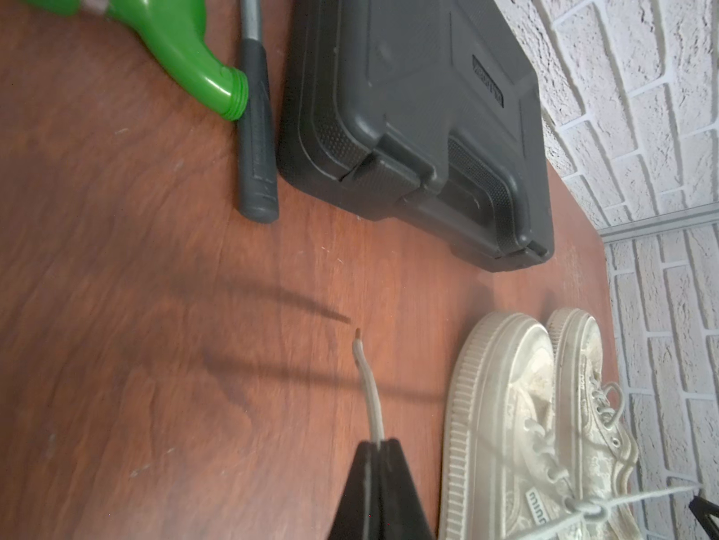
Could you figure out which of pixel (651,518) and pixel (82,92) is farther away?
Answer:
Between pixel (651,518) and pixel (82,92), the more distant from the lens is pixel (651,518).
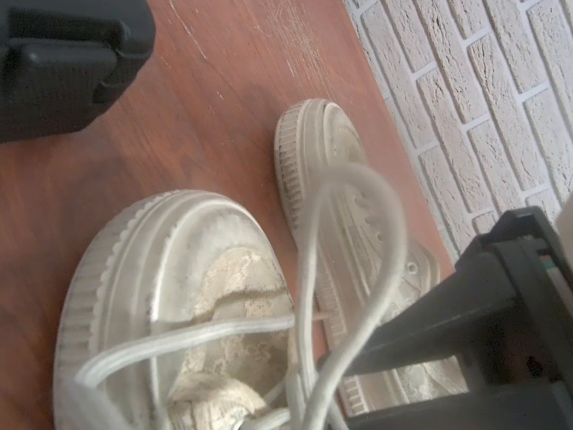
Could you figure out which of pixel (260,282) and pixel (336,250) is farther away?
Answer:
Between pixel (260,282) and pixel (336,250), the more distant from the lens is pixel (336,250).
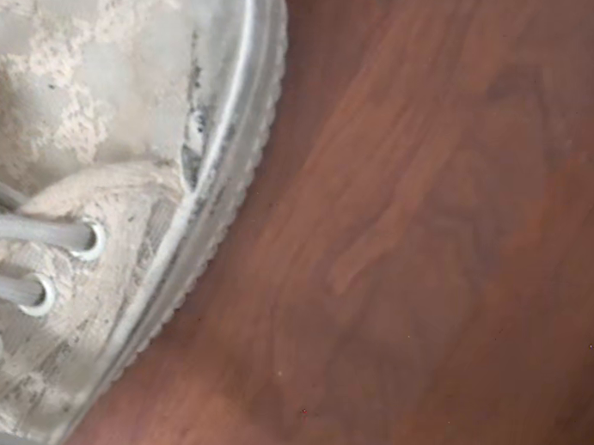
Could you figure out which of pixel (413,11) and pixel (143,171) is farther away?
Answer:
Between pixel (413,11) and pixel (143,171), the more distant from the lens is pixel (413,11).
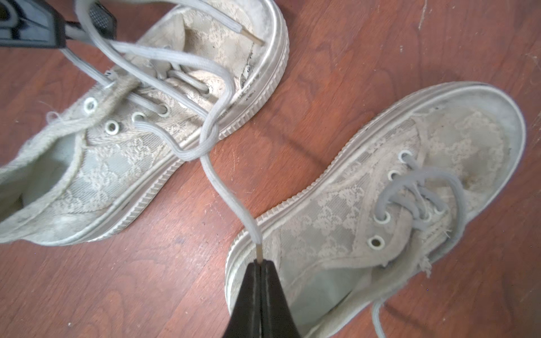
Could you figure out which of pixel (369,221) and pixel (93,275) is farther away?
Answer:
Between pixel (369,221) and pixel (93,275), the more distant from the lens is pixel (93,275).
